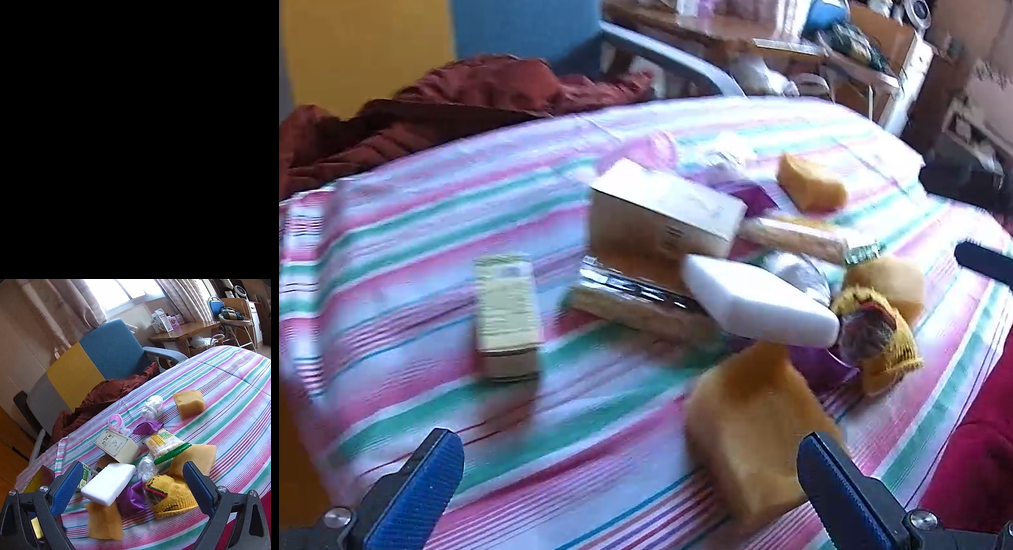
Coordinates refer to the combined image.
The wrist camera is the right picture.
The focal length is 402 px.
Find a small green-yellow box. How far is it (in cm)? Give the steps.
Position in the image: (506, 318)
Endpoints: (474, 318), (541, 318)
Size in pixels = 541 - 474 = 67 px
Physical size ≈ 3.6 cm
Distance from the camera = focal length × physical size / size in pixels = 402 × 3.6 / 67 = 21.6 cm
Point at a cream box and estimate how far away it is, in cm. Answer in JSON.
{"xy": [664, 213], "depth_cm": 25.1}
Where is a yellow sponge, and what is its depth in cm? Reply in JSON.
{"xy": [753, 444], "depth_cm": 16.1}
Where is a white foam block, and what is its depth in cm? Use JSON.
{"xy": [760, 301], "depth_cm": 16.6}
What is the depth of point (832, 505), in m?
0.08
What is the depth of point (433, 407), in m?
0.20
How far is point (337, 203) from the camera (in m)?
0.31
